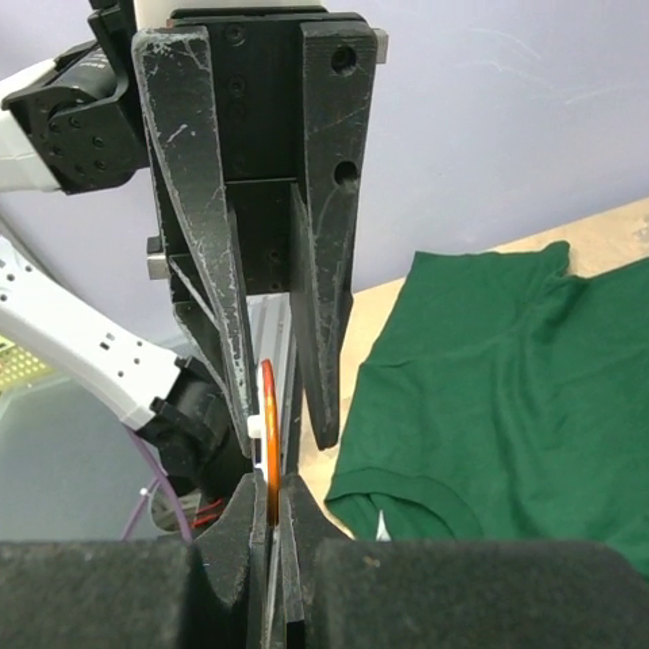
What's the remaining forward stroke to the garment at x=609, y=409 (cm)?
22.5 cm.
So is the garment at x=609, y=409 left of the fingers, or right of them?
Right.
